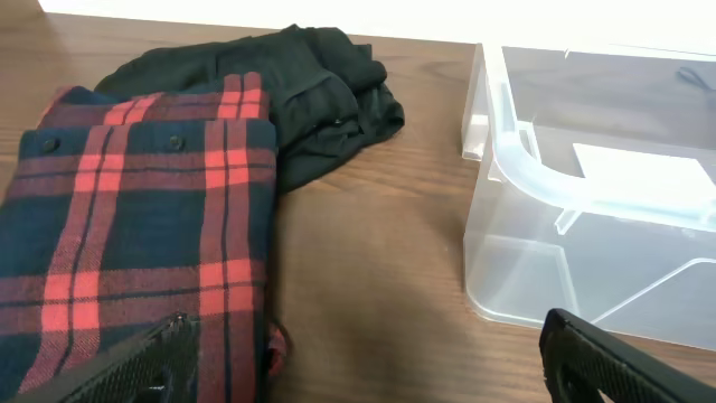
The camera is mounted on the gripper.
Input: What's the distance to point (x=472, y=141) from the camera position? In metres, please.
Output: Estimated at 0.359 metres.
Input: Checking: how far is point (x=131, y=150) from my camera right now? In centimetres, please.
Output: Around 23.3 centimetres.
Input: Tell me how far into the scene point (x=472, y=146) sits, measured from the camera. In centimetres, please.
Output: It's roughly 35.9 centimetres from the lens.
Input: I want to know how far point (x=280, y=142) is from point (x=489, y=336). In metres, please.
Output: My estimate is 0.217 metres.
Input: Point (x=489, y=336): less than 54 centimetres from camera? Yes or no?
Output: yes
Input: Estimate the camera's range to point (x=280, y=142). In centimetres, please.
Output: Point (x=280, y=142) sits about 30.7 centimetres away.
